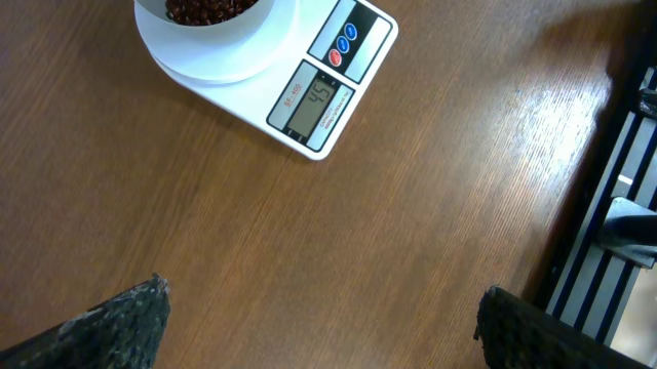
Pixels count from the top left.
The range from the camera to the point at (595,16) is 0.327 m.
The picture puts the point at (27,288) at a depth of 0.301 m.
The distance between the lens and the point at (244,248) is 0.304 m.
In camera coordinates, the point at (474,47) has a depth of 0.323 m.
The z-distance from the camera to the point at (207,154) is 0.313 m.
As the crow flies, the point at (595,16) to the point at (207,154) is 0.403 m.
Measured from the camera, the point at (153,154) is 0.313 m away.
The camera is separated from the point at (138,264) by 0.303 m.
